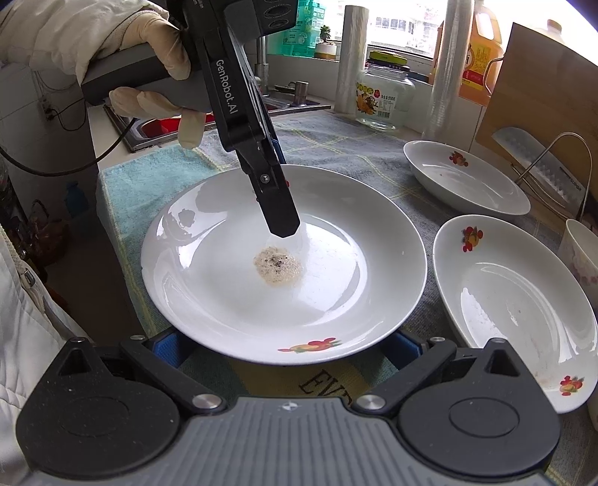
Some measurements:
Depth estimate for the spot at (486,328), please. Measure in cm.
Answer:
I'd estimate 15.3 centimetres.
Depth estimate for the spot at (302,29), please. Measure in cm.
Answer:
I'd estimate 60.4 centimetres.
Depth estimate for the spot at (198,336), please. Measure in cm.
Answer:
I'd estimate 10.5 centimetres.
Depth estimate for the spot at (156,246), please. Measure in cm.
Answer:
I'd estimate 16.1 centimetres.
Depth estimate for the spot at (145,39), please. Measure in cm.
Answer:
I'd estimate 13.5 centimetres.
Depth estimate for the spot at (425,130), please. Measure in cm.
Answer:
I'd estimate 41.4 centimetres.
